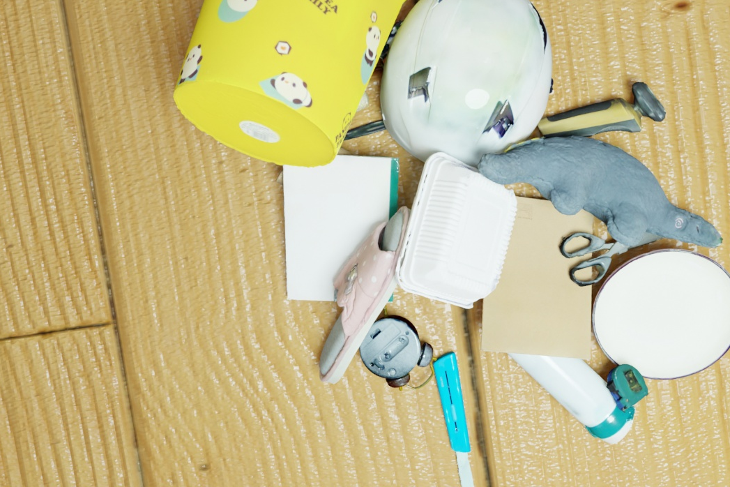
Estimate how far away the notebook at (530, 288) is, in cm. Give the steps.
Edge pixels: (537, 198), (537, 355)
Actual size across the line of sight ≈ 20.7 cm
Size in pixels = 355 − 198 = 157 px
Focal length ≈ 640 px
Depth = focal length × actual size / size in pixels = 640 × 20.7 / 157 = 84.4 cm
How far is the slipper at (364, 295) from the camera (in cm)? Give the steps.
Edge pixels: (409, 213), (319, 360)
Actual size across the line of sight ≈ 22.3 cm
Size in pixels = √((409 − 319)² + (360 − 213)²) = 172 px
Depth = focal length × actual size / size in pixels = 640 × 22.3 / 172 = 83.0 cm
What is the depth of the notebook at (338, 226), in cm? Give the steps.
Edge pixels: (334, 159), (334, 300)
Actual size across the line of sight ≈ 18.9 cm
Size in pixels = 300 − 159 = 141 px
Depth = focal length × actual size / size in pixels = 640 × 18.9 / 141 = 85.8 cm
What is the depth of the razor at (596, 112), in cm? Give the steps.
Edge pixels: (543, 136), (654, 94)
Actual size across the line of sight ≈ 15.9 cm
Size in pixels = √((654 − 543)² + (136 − 94)²) = 119 px
Depth = focal length × actual size / size in pixels = 640 × 15.9 / 119 = 85.5 cm
